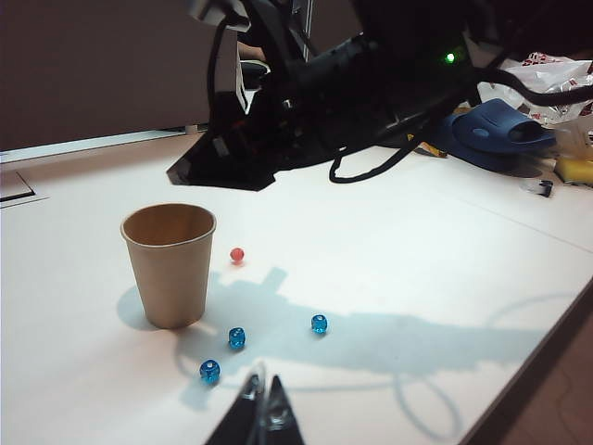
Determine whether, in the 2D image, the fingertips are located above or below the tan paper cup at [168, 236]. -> In the 2D image, the fingertips are below the tan paper cup at [168, 236].
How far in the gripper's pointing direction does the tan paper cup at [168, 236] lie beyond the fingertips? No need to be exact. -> Close to 27 centimeters.
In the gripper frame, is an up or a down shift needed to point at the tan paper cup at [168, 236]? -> You'd move down.
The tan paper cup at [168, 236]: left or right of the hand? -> Confirmed: left.
